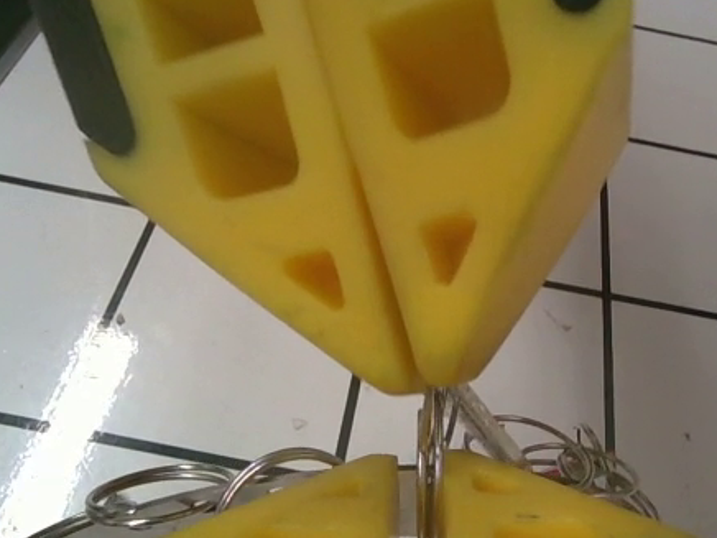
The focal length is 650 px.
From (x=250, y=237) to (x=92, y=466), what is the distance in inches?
7.90

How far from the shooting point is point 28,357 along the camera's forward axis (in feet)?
0.822

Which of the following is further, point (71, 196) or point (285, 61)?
point (71, 196)

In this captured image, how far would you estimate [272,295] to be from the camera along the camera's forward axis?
62 mm

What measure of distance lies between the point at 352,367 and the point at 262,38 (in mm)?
31

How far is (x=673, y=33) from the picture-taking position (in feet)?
1.252

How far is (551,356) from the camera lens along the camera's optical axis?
0.262 meters

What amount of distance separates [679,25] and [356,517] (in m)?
0.415

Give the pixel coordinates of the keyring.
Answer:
[431,448]

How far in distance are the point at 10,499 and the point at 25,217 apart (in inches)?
4.61

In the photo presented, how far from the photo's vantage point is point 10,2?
0.345m

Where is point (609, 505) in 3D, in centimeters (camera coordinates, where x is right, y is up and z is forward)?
(2.8, -2.7, 7.2)

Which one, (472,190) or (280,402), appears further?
(280,402)

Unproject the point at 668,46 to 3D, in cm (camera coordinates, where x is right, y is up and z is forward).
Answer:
(18.7, 13.4, 37.4)

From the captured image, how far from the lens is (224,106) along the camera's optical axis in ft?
0.201

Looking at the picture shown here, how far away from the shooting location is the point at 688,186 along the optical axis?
31.5 cm

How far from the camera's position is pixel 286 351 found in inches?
10.13

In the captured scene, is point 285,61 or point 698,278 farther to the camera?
point 698,278
